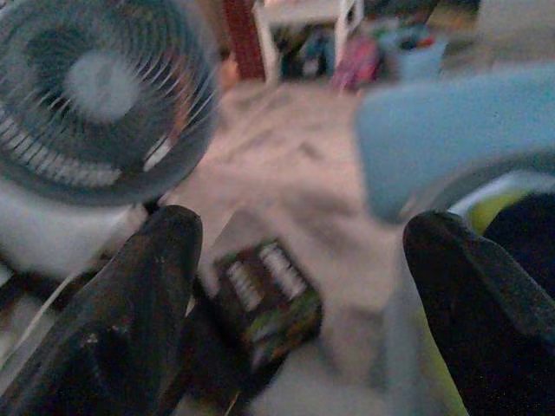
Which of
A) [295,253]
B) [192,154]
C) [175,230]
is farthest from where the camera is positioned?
[295,253]

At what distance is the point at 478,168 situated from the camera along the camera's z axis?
0.353 metres

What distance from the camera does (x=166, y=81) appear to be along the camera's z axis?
407 mm

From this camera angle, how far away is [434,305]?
85mm

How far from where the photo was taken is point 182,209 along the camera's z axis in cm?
9.8

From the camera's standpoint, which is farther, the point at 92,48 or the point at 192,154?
the point at 192,154

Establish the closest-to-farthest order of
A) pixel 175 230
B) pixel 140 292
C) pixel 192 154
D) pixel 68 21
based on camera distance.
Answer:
pixel 140 292
pixel 175 230
pixel 68 21
pixel 192 154

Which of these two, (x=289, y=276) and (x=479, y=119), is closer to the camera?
(x=479, y=119)

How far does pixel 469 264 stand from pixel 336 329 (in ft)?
2.929

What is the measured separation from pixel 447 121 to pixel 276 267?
576mm

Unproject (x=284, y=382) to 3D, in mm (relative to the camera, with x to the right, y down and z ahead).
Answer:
(12, 417, 834)

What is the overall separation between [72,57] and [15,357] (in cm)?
41.6

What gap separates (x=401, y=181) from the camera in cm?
43.5

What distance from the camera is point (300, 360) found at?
0.863 m

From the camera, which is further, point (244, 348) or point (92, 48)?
point (244, 348)

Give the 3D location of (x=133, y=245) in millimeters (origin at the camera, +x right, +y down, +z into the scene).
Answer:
(-31, 8, 75)

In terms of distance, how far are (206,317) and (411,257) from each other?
2.472 feet

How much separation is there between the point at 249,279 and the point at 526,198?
0.650m

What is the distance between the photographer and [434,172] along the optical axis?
1.378 feet

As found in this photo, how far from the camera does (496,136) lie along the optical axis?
386 millimetres

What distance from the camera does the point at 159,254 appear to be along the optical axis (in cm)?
7.5

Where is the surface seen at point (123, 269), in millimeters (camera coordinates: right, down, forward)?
(-30, 12, 67)

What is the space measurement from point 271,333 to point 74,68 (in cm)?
61.9
